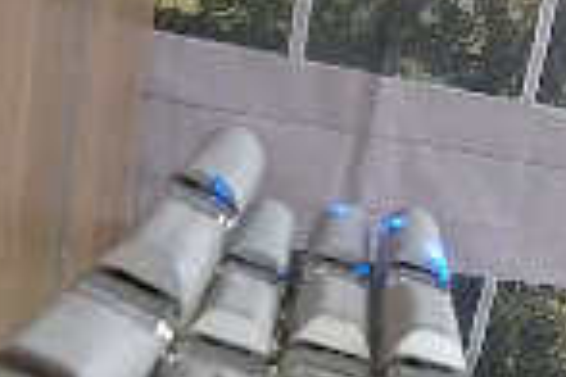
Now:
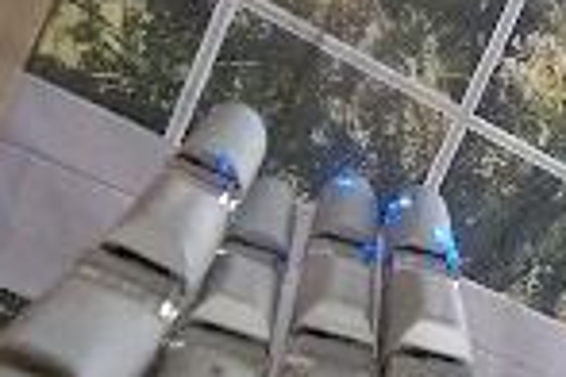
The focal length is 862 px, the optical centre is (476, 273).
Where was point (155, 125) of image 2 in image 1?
[278, 46]
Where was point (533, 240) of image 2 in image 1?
out of view
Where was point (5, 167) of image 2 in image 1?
[159, 123]
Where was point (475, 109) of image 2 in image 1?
out of view
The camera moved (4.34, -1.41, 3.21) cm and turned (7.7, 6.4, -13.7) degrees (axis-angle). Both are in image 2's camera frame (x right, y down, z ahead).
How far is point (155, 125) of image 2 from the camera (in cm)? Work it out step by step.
Match in image 1: (278, 46)
Lens distortion: small, but non-square pixels can throw off triangulation
Depth ≈ 65.2 cm
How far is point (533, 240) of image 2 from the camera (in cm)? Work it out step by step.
Match in image 1: out of view, so can't triangulate
Depth ≈ 74.6 cm
